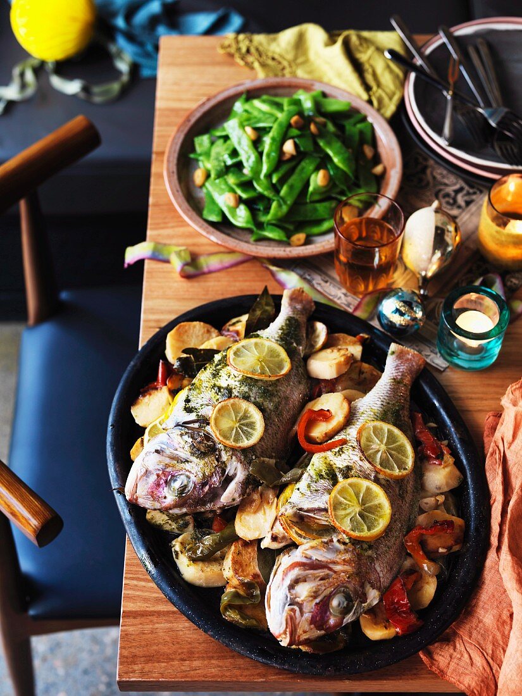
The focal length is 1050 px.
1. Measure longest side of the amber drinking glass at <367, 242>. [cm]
roughly 10.6 cm
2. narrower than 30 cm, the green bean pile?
yep
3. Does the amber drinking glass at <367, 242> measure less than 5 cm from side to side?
nope
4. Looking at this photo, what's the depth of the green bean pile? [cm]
roughly 113.9 cm
